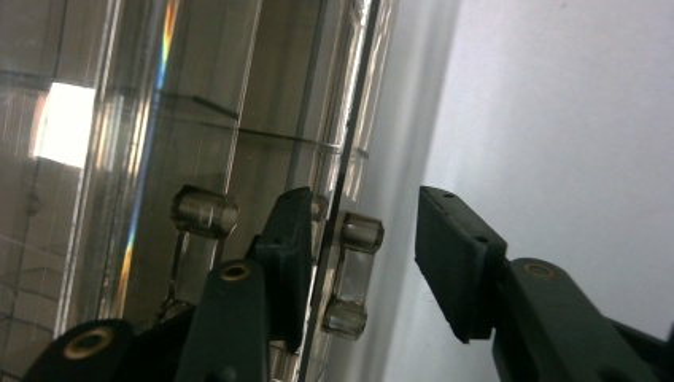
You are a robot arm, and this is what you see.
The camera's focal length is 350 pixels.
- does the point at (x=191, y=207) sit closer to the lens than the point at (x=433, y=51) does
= yes
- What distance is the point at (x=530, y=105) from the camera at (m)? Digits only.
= 0.135
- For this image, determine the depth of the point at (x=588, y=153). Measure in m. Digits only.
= 0.129
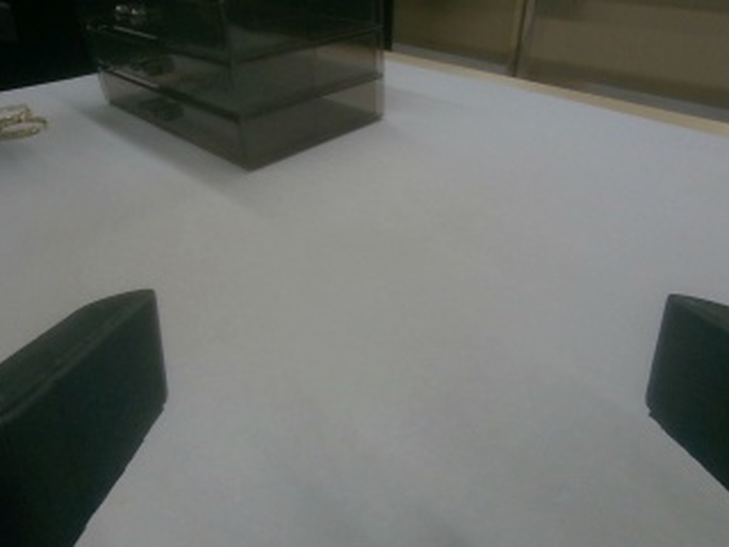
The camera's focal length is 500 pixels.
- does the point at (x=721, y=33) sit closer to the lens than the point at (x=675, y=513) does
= no
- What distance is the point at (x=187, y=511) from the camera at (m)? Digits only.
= 0.145
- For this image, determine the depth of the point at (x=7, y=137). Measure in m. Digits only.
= 0.374
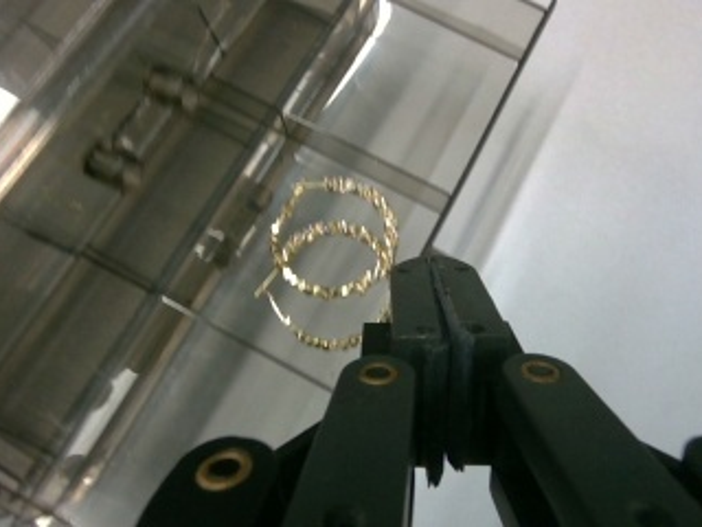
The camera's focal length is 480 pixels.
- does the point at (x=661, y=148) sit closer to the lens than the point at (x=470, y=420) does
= no
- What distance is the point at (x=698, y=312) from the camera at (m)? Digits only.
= 0.172
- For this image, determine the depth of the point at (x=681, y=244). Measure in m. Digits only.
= 0.181
